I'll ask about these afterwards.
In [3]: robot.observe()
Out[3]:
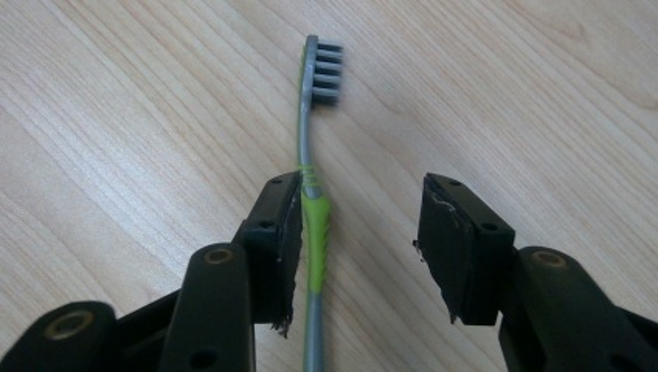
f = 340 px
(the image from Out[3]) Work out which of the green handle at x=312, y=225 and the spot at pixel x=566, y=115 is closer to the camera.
The green handle at x=312, y=225.
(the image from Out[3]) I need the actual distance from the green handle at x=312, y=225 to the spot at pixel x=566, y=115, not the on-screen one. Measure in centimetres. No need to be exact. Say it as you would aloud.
Thirteen centimetres.
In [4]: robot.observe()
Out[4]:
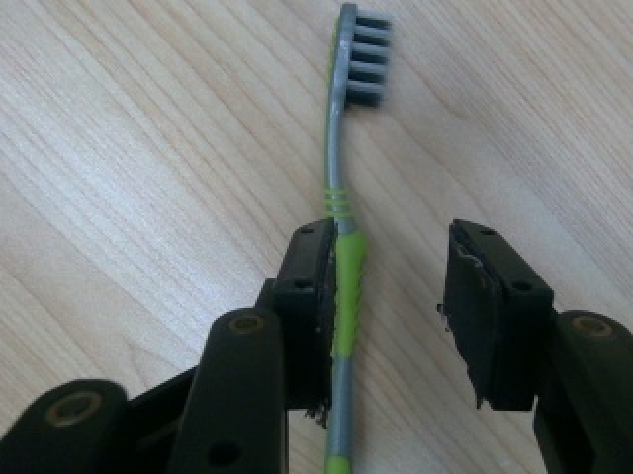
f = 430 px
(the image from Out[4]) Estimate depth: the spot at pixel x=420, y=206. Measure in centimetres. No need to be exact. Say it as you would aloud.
Fourteen centimetres.
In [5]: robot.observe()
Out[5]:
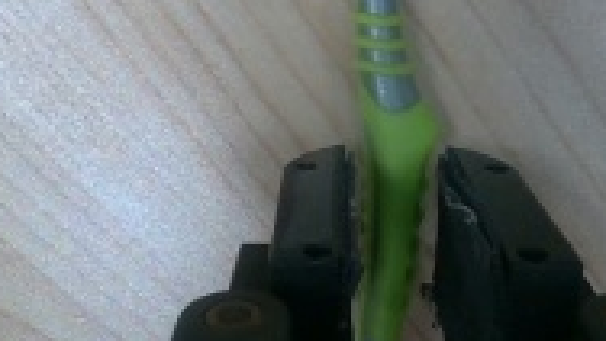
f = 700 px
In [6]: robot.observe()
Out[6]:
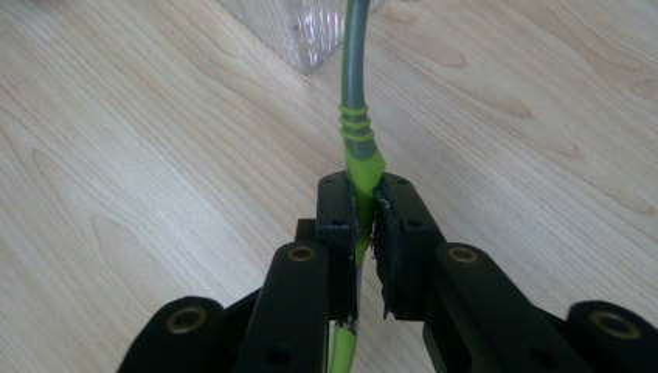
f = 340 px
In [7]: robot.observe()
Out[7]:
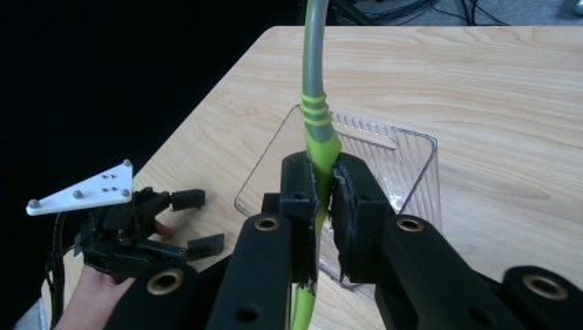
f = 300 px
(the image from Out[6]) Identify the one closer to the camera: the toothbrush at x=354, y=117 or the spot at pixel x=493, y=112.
The toothbrush at x=354, y=117.
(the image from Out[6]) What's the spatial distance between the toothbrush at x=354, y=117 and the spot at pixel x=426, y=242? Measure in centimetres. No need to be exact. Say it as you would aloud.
Four centimetres.
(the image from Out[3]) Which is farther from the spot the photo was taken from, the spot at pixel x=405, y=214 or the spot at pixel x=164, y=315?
The spot at pixel x=405, y=214.
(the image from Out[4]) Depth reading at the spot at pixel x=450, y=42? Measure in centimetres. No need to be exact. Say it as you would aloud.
Fourteen centimetres.
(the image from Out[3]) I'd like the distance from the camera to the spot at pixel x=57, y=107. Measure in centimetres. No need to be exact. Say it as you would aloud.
Fourteen centimetres.
